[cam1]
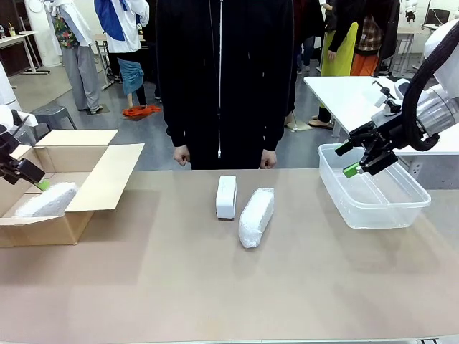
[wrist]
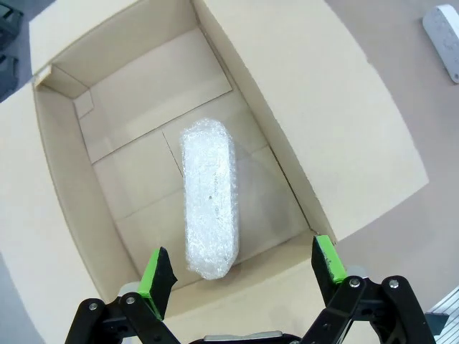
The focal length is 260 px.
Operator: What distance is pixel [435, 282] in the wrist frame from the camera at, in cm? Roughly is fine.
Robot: Somewhere near 31 cm.
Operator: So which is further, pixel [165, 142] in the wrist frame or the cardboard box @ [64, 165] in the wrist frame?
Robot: Pixel [165, 142] in the wrist frame is the more distant one.
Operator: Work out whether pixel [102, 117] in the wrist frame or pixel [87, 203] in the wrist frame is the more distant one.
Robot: Farther: pixel [102, 117] in the wrist frame
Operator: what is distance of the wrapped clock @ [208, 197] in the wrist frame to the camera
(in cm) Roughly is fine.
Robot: Maybe 26 cm.
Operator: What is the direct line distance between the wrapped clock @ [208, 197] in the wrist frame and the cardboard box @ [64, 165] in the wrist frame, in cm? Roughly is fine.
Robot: About 20 cm apart.
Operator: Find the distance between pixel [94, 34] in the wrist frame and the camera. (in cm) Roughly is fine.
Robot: 27 cm from the camera.
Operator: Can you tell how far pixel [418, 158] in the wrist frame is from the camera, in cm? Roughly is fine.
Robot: 21 cm.
